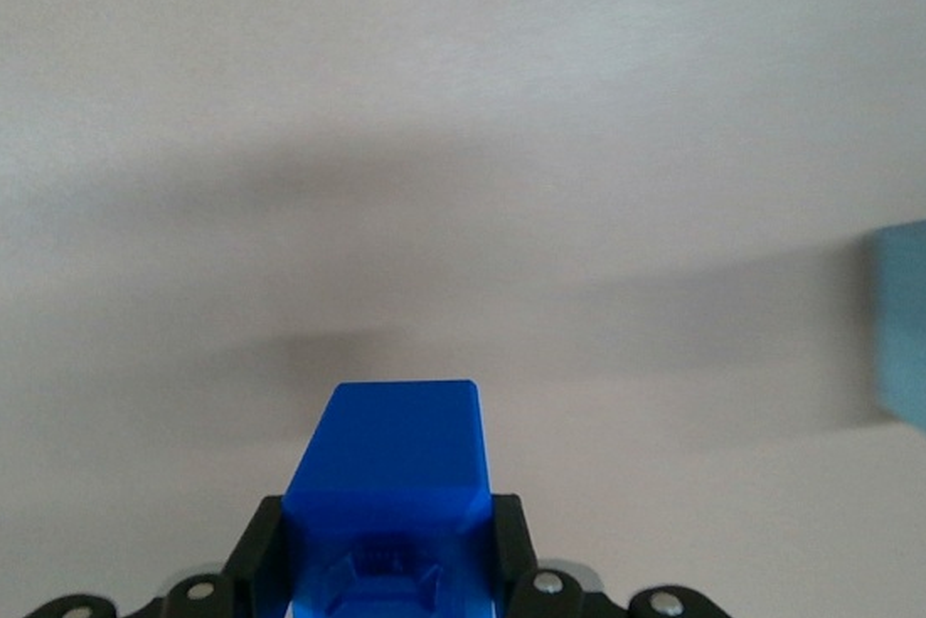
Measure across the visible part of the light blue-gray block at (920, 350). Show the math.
True size ≈ 9.2 cm
Endpoints: (920, 221), (920, 426)
Size in the image = 426 - 221 = 205 px
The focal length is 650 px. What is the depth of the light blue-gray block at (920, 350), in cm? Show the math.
Distance from the camera = focal length * true size / size in the image = 650 * 9.2 / 205 = 29.2 cm
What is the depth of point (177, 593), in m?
0.105
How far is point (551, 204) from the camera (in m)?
0.295
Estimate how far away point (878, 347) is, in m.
0.310
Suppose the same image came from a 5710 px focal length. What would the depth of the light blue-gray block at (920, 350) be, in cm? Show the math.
Distance from the camera = focal length * true size / size in the image = 5710 * 9.2 / 205 = 256.3 cm
